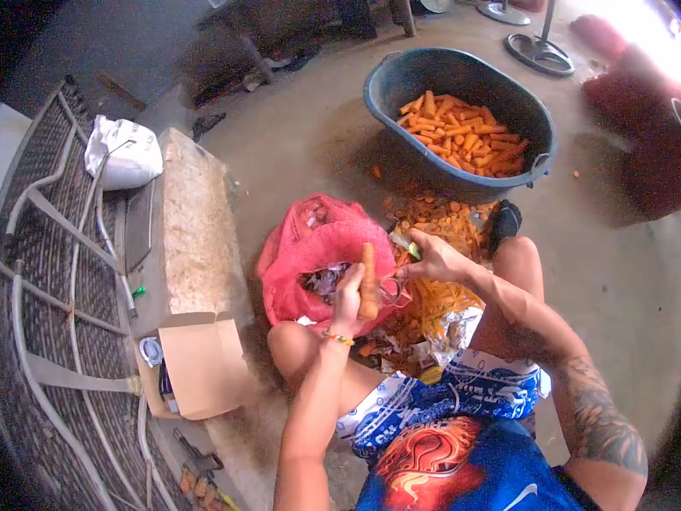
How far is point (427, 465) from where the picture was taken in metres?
0.27

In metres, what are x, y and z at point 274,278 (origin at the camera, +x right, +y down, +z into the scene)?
(-0.199, 0.068, 0.767)

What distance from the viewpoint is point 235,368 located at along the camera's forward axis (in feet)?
2.36

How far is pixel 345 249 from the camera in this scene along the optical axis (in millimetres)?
749

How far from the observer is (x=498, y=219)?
81.1cm

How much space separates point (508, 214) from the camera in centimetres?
79.3

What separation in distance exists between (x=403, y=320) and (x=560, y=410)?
60.1 cm

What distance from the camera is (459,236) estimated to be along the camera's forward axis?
0.85 meters

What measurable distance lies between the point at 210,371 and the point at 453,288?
79.5 centimetres

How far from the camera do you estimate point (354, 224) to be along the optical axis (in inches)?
29.50

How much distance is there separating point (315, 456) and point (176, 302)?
635 mm

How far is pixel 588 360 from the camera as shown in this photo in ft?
0.72

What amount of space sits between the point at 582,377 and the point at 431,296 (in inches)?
20.82

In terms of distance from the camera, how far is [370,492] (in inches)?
10.26

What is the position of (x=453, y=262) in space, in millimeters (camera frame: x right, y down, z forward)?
(192, 11, 417)

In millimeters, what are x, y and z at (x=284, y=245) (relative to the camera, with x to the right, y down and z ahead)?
(-171, -32, 790)
